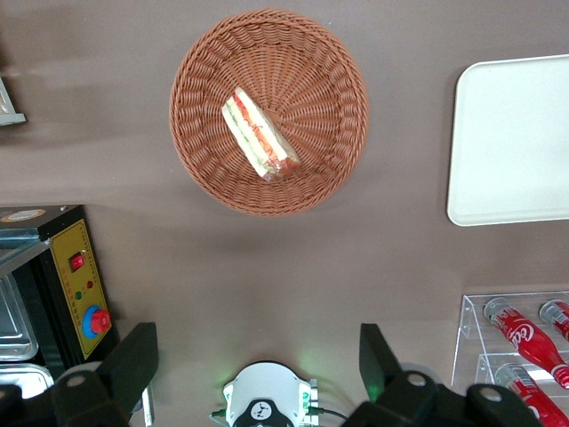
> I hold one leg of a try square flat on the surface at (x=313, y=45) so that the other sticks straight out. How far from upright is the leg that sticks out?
65 deg
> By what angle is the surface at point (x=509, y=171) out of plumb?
90 deg
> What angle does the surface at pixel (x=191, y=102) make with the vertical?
30 deg
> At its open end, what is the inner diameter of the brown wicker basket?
0.27 metres
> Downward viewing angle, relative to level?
71 deg
